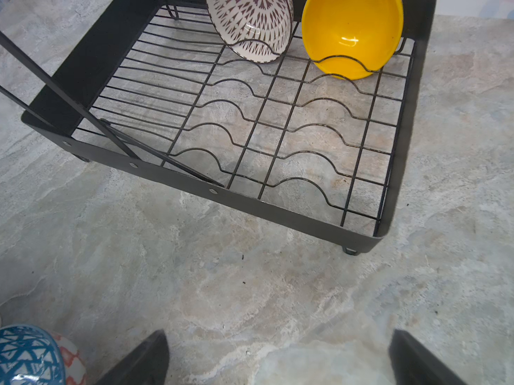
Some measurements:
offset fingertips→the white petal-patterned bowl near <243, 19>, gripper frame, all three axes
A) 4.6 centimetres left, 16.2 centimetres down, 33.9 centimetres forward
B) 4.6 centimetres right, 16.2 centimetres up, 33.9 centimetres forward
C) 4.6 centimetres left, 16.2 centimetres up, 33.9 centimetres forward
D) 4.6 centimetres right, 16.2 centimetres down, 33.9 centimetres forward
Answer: C
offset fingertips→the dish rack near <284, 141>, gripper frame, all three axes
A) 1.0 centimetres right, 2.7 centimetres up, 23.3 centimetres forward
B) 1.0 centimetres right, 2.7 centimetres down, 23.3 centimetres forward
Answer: A
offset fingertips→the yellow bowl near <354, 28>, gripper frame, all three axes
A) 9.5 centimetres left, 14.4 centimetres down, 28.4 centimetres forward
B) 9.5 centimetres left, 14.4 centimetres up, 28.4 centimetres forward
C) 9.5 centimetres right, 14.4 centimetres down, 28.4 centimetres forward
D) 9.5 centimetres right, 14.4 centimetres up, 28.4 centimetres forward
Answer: D
